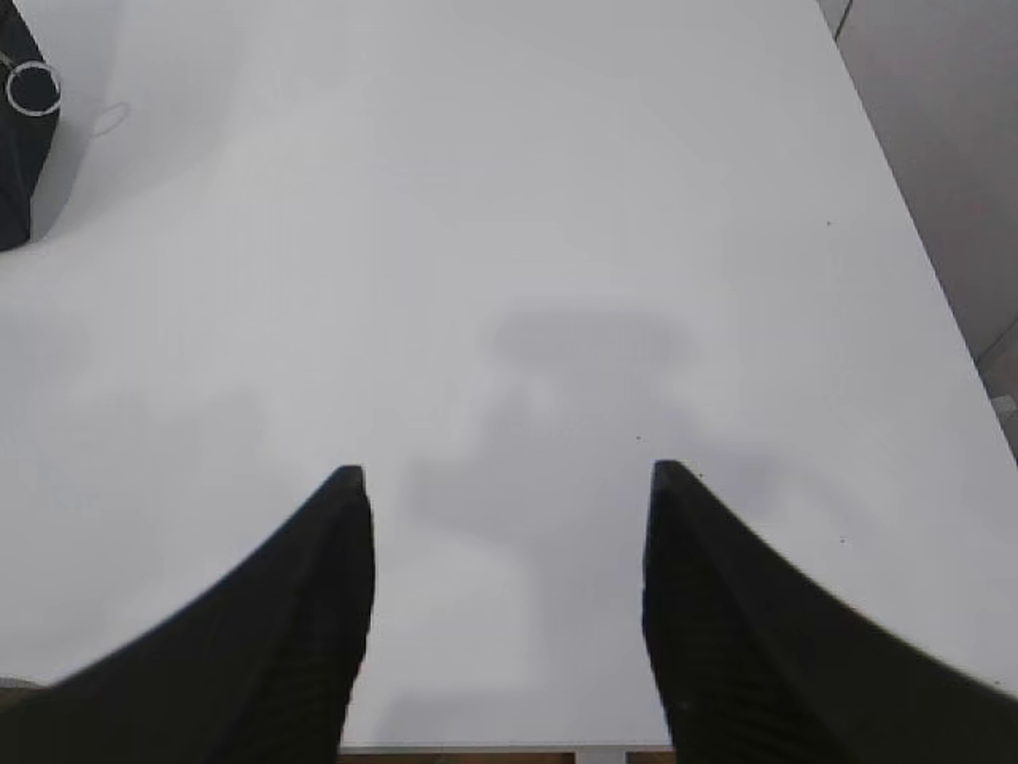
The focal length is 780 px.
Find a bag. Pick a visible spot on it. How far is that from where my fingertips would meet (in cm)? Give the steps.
Where the fingertips would meet: pixel (505, 517), depth ≈ 12.1 cm
Bag: pixel (29, 86), depth ≈ 44.1 cm
Forward = object depth − fingertip depth = 44.1 − 12.1 = 32.0 cm
Right of the fingertips ≈ -27.0 cm
Down from the fingertips ≈ -17.5 cm
Distance = √(forward² + right² + down²) = √(32.0² + (-27.0)² + (-17.5)²) = 45.4 cm
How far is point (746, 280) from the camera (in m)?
0.452
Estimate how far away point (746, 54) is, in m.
0.576
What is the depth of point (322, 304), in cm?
43.0
